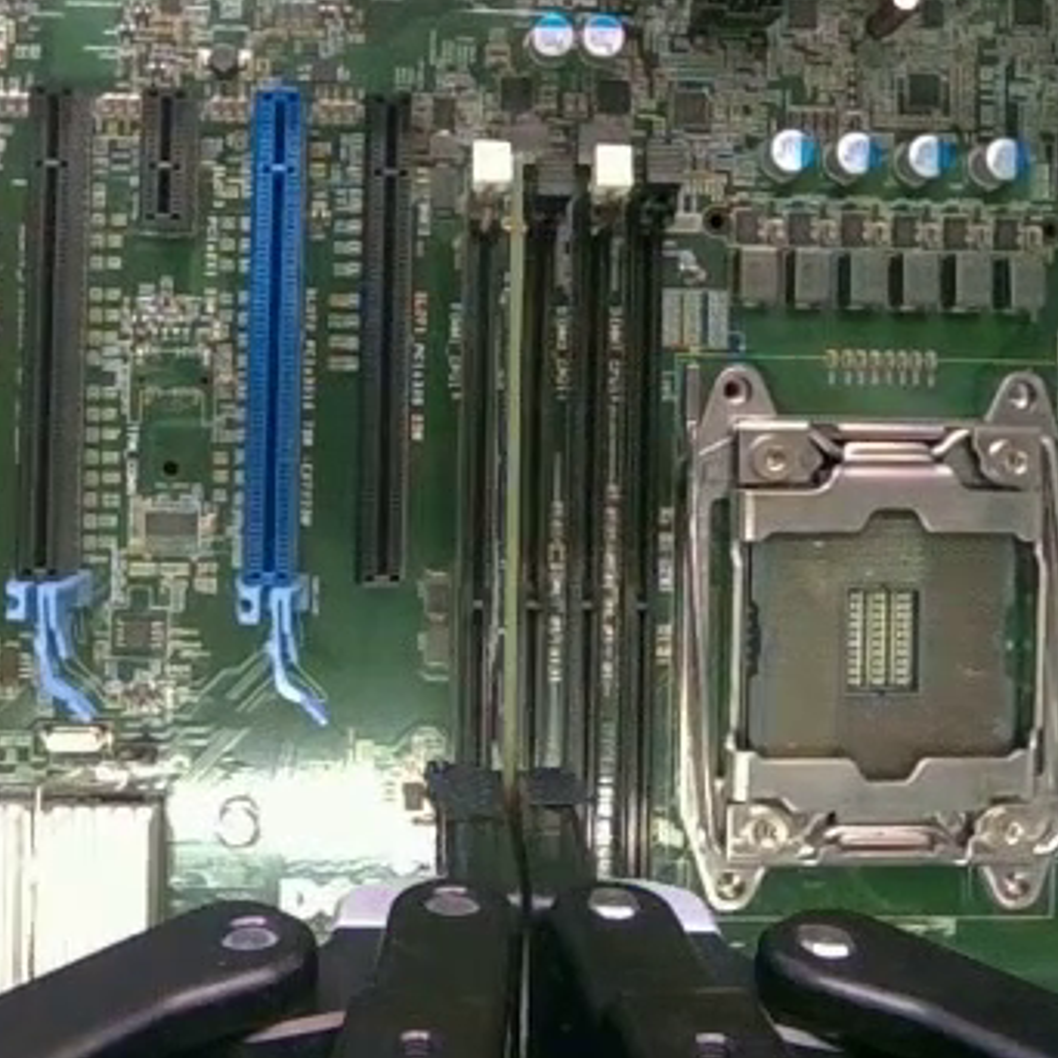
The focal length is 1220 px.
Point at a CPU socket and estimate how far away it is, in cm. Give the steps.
Pixel: (877, 626)
Edges: (890, 422), (890, 861)
Apparent size = 861 - 422 = 439 px
Physical size: about 8.3 cm
Distance from the camera = focal length * physical size / apparent size = 1220 * 8.3 / 439 = 23.1 cm
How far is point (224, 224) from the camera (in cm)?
23.2
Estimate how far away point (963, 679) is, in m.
0.23
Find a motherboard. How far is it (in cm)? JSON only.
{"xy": [700, 348], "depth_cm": 23.5}
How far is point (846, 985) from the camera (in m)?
0.09
